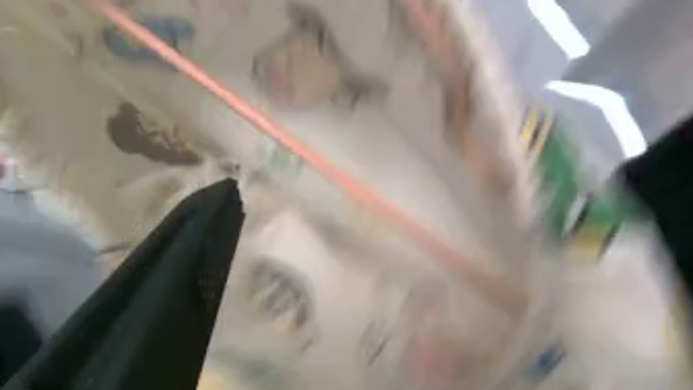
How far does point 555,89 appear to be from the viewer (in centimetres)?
142.8

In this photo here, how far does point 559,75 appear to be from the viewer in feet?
4.725

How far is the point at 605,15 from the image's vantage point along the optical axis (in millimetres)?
1375

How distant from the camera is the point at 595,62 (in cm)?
141.3
